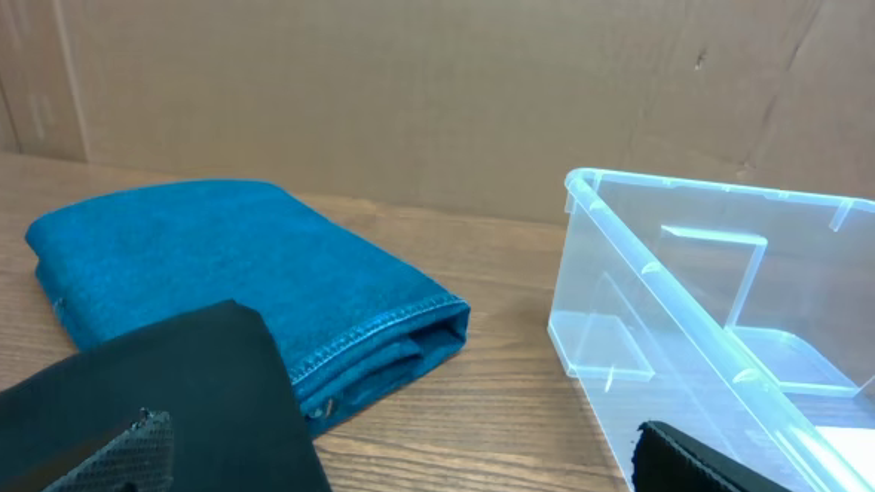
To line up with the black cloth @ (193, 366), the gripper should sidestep left.
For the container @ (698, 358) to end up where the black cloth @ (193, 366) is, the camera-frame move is 23.0 centimeters left, 0.6 centimeters down and 1.2 centimeters forward.
